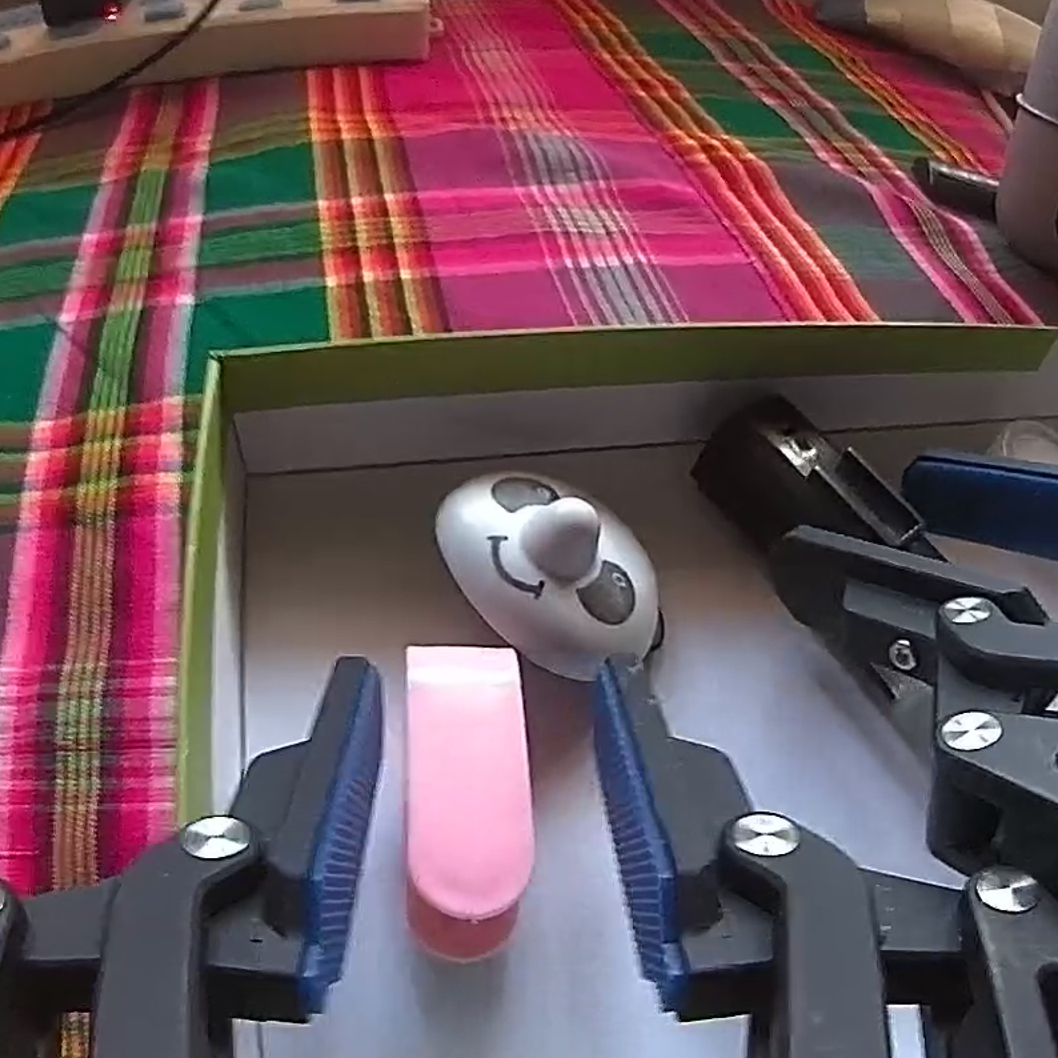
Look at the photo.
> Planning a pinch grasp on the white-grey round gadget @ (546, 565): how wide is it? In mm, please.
29
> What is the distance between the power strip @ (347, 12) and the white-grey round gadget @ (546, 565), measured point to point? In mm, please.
265
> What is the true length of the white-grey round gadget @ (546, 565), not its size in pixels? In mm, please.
44
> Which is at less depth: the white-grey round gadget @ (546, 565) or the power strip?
white-grey round gadget
